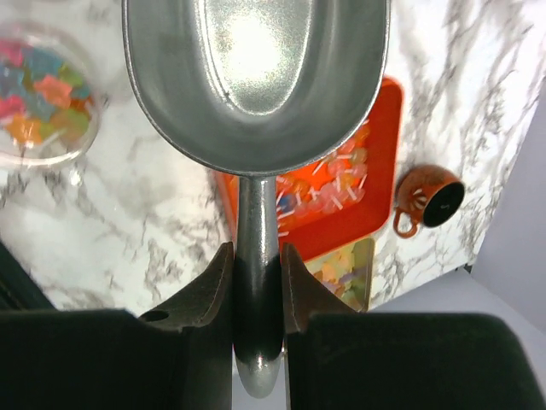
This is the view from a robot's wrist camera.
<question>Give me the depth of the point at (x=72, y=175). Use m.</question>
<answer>0.286</answer>
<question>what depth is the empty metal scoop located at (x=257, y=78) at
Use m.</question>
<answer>0.127</answer>
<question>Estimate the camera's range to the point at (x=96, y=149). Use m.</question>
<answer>0.282</answer>
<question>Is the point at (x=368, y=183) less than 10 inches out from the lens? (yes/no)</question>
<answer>No.</answer>
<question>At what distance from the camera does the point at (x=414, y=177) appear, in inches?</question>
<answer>17.4</answer>
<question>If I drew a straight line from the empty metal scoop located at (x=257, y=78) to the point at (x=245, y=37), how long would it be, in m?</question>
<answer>0.015</answer>
